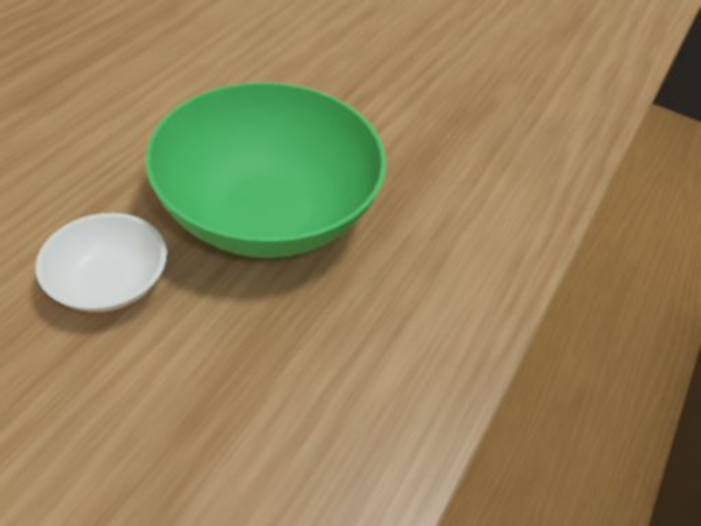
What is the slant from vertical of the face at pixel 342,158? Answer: ~38°.
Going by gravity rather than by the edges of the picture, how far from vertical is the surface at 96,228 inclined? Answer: ~27°.
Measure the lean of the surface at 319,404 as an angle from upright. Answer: ~90°.
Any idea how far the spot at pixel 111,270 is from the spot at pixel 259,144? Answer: ~15.0cm.
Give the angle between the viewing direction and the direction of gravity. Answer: ~40°.
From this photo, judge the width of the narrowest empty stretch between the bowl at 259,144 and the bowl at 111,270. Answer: ~1.4cm.
